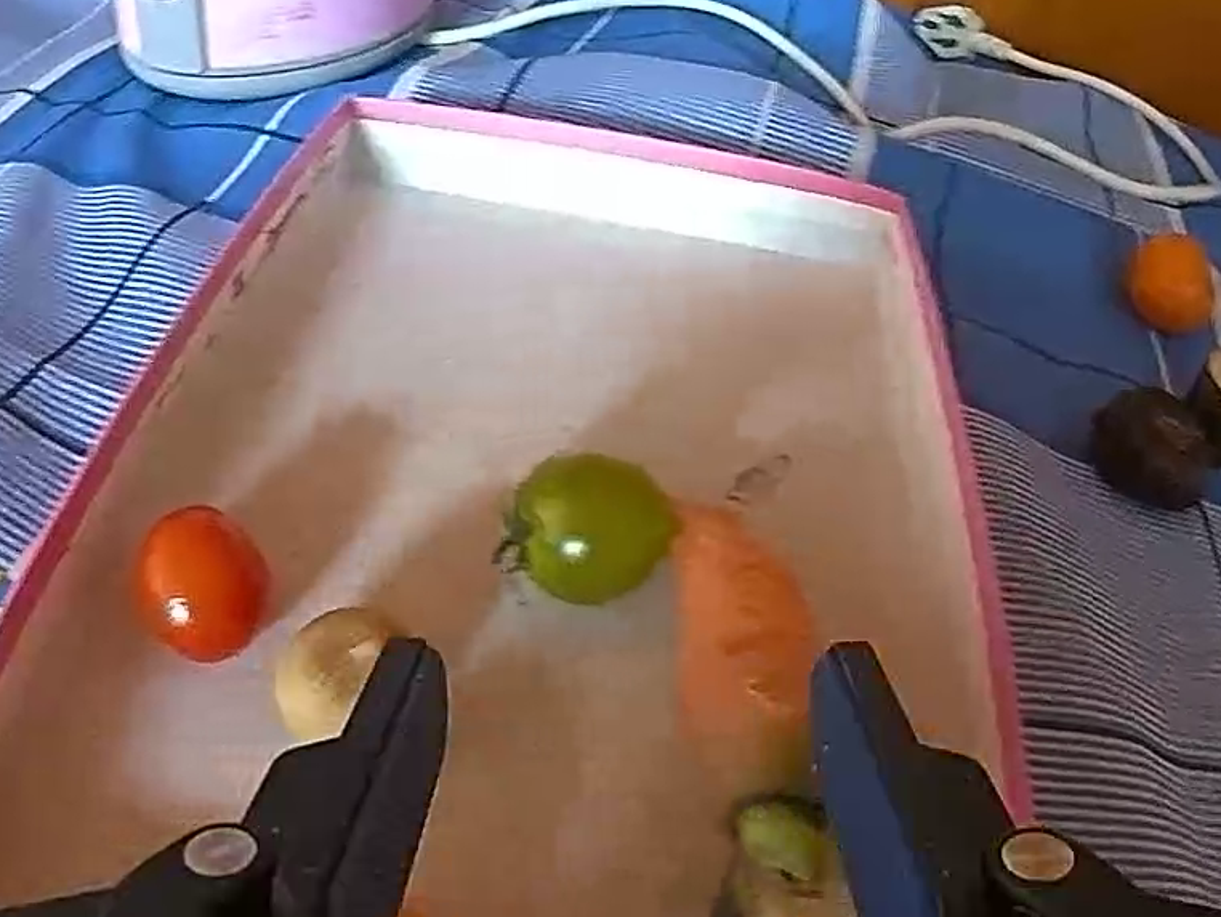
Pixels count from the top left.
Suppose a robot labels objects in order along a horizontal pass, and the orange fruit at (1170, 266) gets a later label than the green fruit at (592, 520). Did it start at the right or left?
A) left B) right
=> A) left
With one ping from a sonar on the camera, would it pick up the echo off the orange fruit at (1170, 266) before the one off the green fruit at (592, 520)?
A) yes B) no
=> B) no
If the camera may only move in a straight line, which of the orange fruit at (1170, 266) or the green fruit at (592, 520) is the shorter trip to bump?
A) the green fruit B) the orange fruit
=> A) the green fruit
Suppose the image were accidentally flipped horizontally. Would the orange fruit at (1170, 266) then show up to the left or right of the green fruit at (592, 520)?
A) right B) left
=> B) left
